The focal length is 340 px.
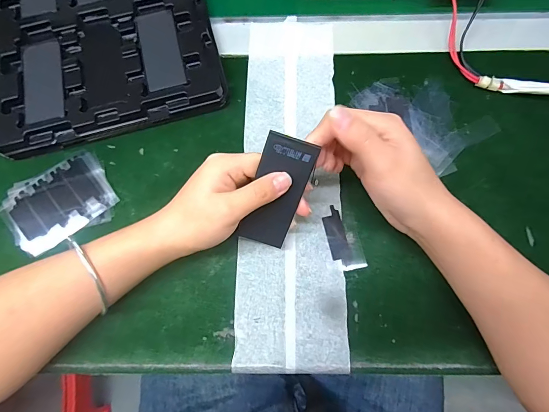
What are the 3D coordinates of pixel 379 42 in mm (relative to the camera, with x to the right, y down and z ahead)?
(112, -173, 348)

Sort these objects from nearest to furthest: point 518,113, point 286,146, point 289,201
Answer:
point 286,146 < point 289,201 < point 518,113

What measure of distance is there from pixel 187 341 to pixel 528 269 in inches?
9.99

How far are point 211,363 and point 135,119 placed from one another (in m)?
0.226

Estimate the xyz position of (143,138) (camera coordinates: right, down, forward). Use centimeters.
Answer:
(-12.8, -6.6, 32.9)

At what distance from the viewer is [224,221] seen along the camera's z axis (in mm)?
240

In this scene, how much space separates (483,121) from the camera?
0.317 m

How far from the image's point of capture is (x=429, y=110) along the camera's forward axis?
0.323 metres

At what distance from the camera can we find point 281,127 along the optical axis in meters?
0.329

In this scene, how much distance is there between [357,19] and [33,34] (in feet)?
1.109

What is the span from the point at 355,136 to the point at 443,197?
0.074m

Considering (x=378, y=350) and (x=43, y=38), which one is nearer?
(x=378, y=350)

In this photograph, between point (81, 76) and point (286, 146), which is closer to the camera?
point (286, 146)

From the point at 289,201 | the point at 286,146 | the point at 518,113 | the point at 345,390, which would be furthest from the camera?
the point at 345,390

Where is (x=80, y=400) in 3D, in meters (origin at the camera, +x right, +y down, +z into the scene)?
(-0.458, 0.457, 0.830)

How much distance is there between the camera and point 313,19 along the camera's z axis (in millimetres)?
358

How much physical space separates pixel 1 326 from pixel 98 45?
10.37 inches

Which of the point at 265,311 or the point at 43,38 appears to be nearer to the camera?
the point at 265,311

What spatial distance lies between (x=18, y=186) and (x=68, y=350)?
0.158 metres

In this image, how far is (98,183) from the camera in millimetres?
319

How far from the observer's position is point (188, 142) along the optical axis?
32.6 centimetres

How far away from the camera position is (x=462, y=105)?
323mm

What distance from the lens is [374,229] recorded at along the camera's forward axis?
0.299m
